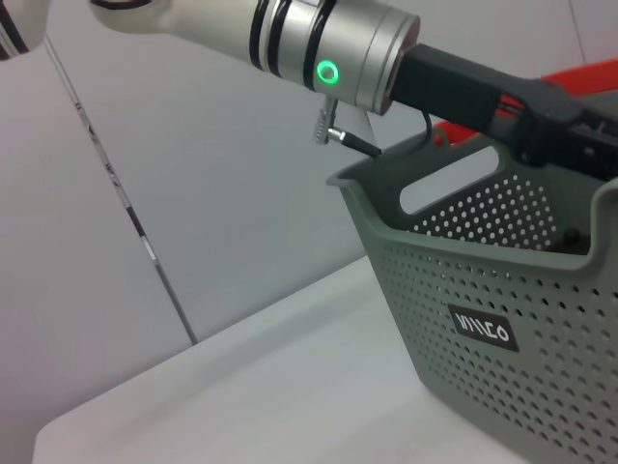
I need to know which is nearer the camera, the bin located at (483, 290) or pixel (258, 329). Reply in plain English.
Between the bin located at (483, 290) and pixel (258, 329), the one that comes first in depth is the bin located at (483, 290).
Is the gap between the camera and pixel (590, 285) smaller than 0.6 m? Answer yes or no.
yes
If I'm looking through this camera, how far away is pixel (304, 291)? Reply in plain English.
The depth of pixel (304, 291) is 0.850 m.
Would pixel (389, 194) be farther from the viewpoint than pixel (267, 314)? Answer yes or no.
no
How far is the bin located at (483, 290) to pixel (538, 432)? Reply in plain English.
Pixel (538, 432) lies at a distance from the bin located at (483, 290) of about 0.091 m.
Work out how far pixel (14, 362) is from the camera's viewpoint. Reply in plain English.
Measured from the camera, pixel (14, 362) is 0.770 m away.
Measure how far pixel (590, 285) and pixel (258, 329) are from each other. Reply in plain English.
Going straight from pixel (590, 285) to pixel (258, 329) covers 0.577 m.
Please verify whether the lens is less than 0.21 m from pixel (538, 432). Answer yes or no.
no
